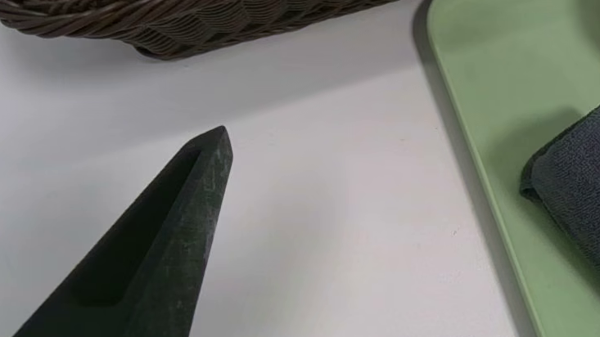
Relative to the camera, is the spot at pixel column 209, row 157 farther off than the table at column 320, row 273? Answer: No.
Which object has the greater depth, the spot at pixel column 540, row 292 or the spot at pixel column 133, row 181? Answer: spot at pixel column 133, row 181
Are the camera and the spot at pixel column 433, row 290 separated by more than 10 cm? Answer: Yes.
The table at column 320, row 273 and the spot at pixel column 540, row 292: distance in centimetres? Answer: 11.7
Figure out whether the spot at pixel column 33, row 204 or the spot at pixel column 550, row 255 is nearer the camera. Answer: spot at pixel column 550, row 255
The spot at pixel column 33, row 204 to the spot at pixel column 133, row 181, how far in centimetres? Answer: 5.6
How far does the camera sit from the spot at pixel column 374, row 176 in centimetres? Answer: 29.8
